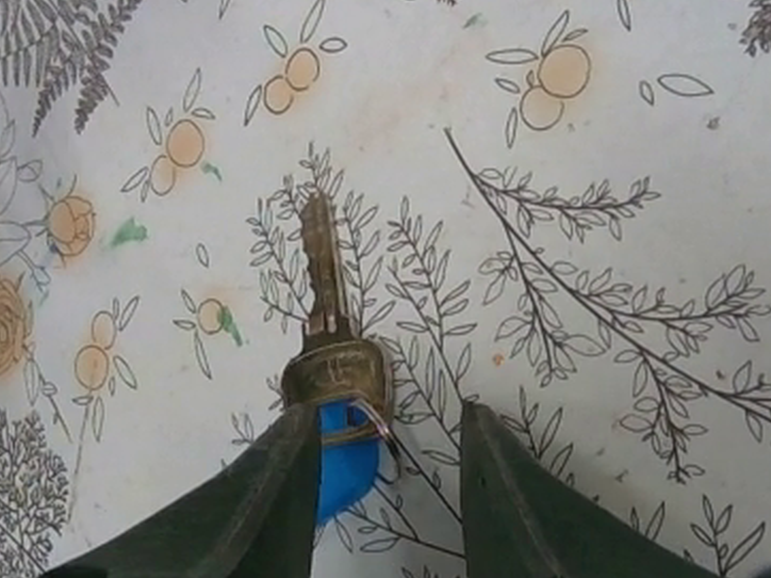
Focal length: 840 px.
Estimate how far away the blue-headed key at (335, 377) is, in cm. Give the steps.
Physical span ≈ 5.8 cm
Edge pixels: (335, 227), (335, 512)
Span in the image = 512 − 227 = 285 px
Depth = focal length × physical span / span in the image = 840 × 5.8 / 285 = 17.1 cm
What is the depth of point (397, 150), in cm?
16.8
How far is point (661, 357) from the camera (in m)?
0.14
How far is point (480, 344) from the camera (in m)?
0.15
